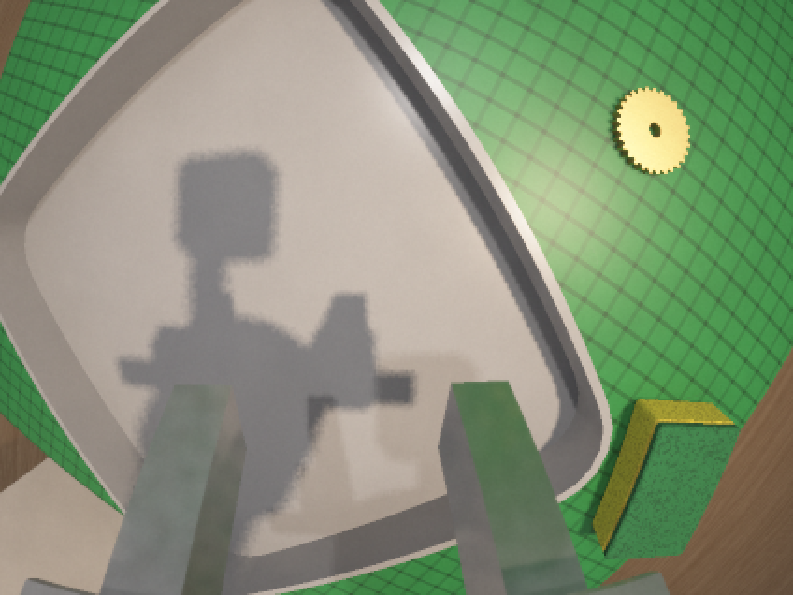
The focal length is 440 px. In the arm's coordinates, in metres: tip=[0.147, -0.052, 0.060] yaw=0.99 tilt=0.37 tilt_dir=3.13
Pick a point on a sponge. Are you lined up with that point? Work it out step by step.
Sponge: at (663, 478)
Where the gripper would land: (394, 292)
Gap right in the picture ≈ 0.153 m
Gap up in the picture ≈ -0.085 m
Picture right, in the arm's axes = (cos(yaw), sin(yaw)) = (cos(0.99), sin(0.99)) = (0.549, 0.836)
Picture up, in the arm's axes = (-sin(yaw), cos(yaw)) = (-0.836, 0.549)
Move = gap right × picture right + gap up × picture up = 0.153 × (0.549, 0.836) + (-0.085) × (-0.836, 0.549) = (0.155, 0.081) m
Target = tip + move = (0.147, -0.052) + (0.155, 0.081) = (0.302, 0.029) m
Length of the move = √(0.155² + 0.081²) = 0.175 m
Lined up (within 0.02 m)? 0.175 ≥ 0.02, so no
